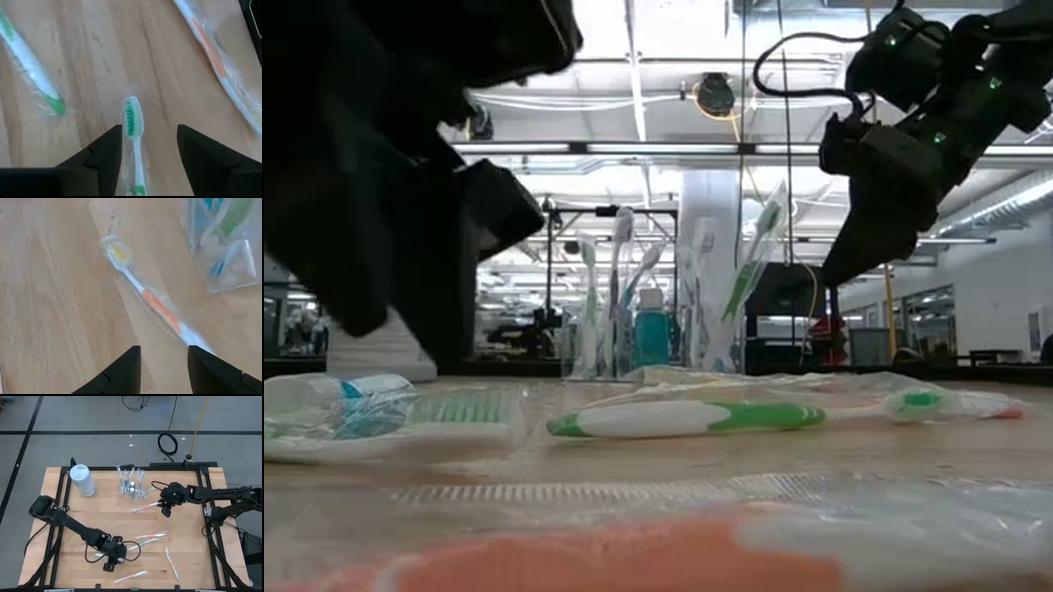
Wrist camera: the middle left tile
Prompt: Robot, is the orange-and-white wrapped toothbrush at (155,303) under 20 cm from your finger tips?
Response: yes

